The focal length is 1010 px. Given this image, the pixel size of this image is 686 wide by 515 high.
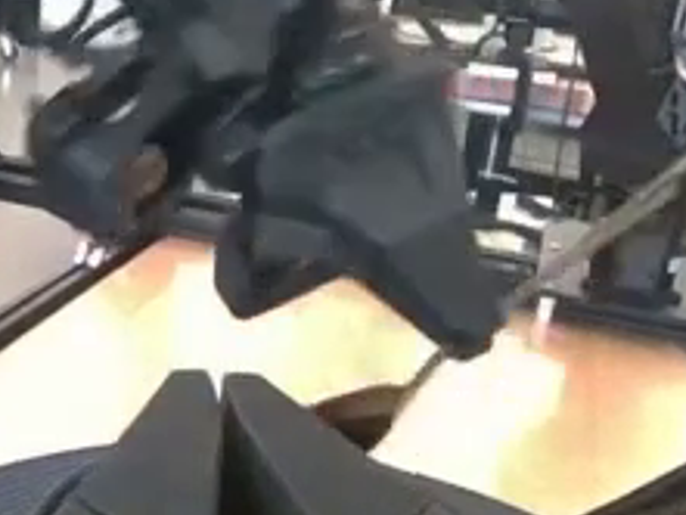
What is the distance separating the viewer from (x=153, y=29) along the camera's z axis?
294 mm

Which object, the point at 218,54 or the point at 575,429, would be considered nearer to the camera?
the point at 218,54

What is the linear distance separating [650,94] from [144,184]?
0.43 meters

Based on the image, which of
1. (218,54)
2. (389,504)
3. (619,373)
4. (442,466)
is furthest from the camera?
(619,373)

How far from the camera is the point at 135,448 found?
0.08m

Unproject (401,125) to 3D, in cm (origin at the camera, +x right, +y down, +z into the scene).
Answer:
(1.5, -3.8, 30.1)

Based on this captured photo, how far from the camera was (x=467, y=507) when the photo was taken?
494 mm

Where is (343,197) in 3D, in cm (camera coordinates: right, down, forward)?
(-0.1, -1.7, 29.8)

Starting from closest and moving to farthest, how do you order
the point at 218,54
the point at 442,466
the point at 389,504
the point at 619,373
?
the point at 389,504 → the point at 218,54 → the point at 442,466 → the point at 619,373

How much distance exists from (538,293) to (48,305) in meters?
0.35

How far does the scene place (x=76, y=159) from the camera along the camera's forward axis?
11.50 inches

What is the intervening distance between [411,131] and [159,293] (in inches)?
16.42

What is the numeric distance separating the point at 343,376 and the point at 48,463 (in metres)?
0.22

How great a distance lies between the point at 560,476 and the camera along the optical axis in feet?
1.79

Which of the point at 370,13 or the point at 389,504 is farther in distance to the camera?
the point at 370,13

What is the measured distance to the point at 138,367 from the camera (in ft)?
1.90

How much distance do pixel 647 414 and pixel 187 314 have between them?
0.912 ft

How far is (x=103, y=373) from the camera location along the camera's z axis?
0.57 m

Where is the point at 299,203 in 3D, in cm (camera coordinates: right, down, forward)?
(-1.4, -1.6, 30.4)

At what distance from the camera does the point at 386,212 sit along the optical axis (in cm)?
29.7

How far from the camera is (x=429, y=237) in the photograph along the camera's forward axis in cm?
29.7

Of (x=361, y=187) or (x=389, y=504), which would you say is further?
(x=361, y=187)

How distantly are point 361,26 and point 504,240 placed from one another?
564 mm
